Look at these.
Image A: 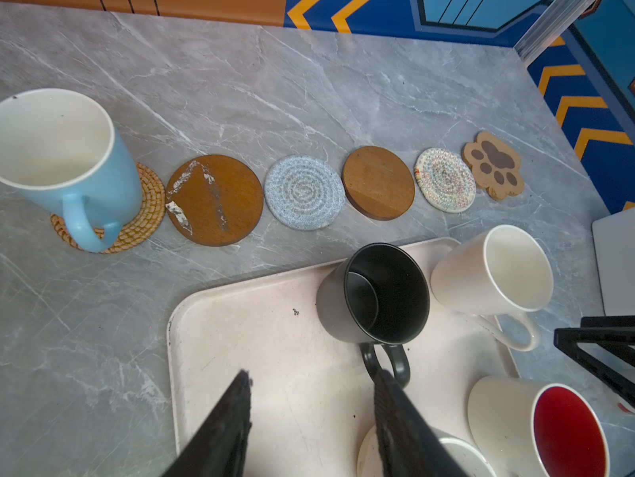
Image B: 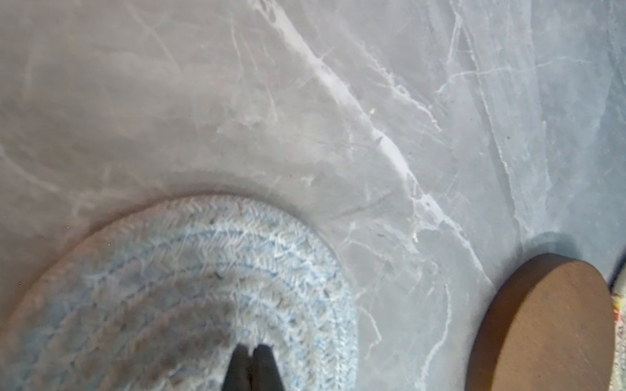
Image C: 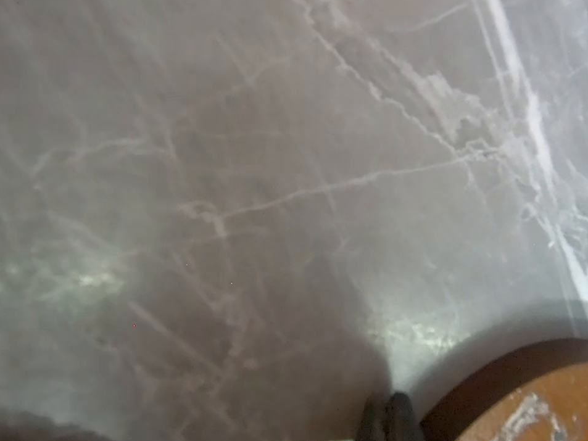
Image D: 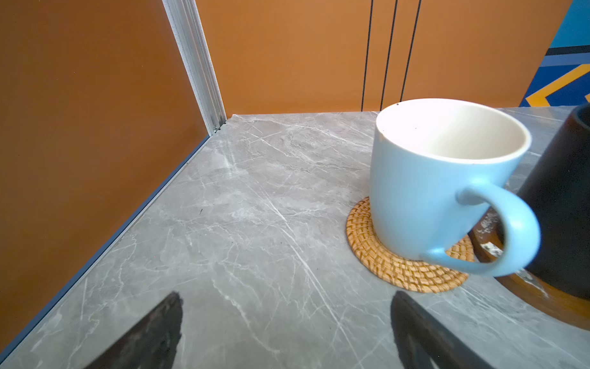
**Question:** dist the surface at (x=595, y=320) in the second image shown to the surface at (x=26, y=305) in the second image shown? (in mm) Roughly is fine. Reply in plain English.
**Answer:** 253 mm

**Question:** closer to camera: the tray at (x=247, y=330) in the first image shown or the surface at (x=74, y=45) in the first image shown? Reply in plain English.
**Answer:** That would be the tray at (x=247, y=330) in the first image shown.

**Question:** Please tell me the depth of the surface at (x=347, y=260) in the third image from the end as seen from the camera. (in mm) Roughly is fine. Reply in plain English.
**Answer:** I'd say 137 mm.

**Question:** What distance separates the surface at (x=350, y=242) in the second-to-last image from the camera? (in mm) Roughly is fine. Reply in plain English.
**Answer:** 90 mm or so.

